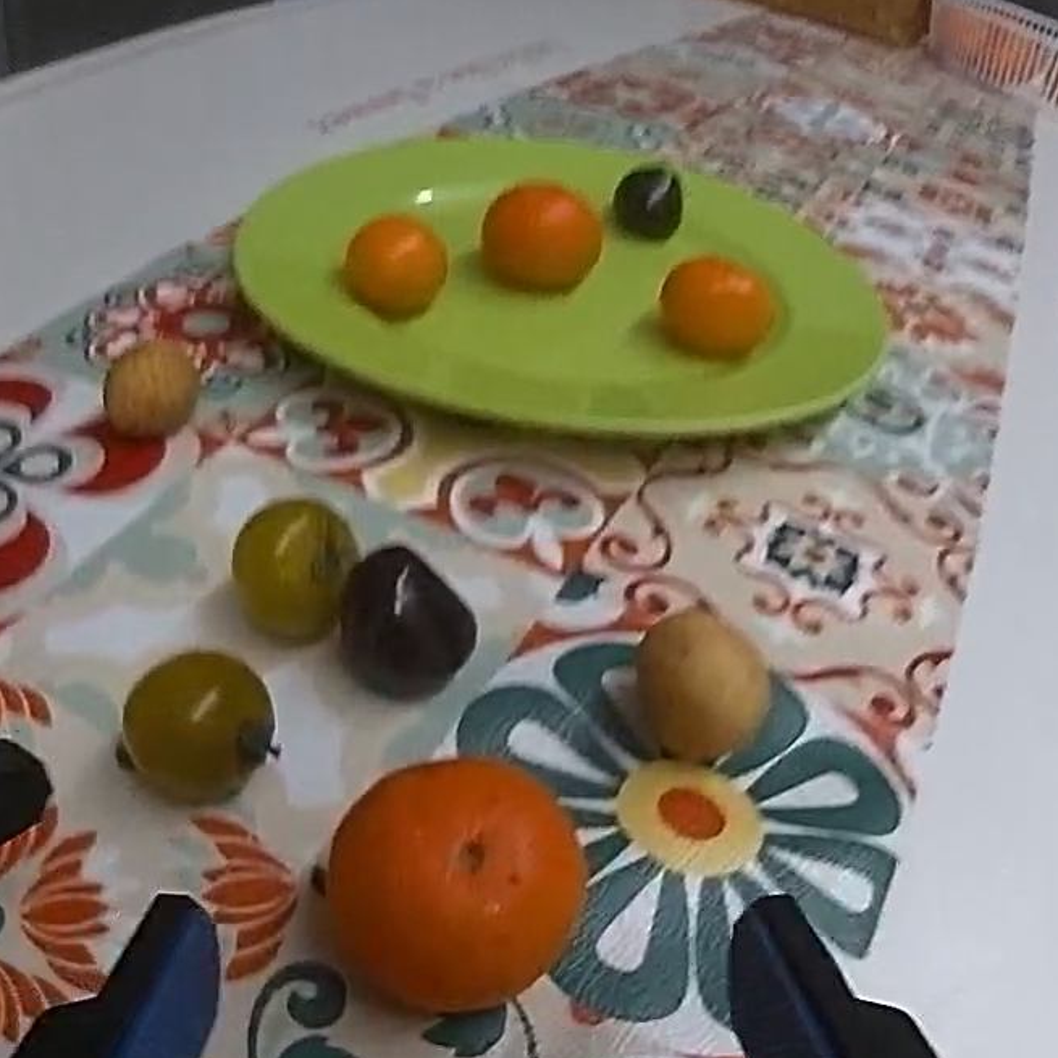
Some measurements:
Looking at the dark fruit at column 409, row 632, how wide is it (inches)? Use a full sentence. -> The dark fruit at column 409, row 632 has a width of 1 in.
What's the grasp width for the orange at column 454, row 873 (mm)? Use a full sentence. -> Edge to edge, the orange at column 454, row 873 spans 39 mm.
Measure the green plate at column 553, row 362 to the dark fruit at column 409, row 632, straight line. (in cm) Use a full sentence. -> Going straight from the green plate at column 553, row 362 to the dark fruit at column 409, row 632 covers 13 cm.
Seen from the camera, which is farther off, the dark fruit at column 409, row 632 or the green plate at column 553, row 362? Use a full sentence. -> Between the dark fruit at column 409, row 632 and the green plate at column 553, row 362, the more distant from the lens is the green plate.
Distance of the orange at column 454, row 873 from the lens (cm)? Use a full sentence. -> From where the picture was taken, the orange at column 454, row 873 is about 14 cm away.
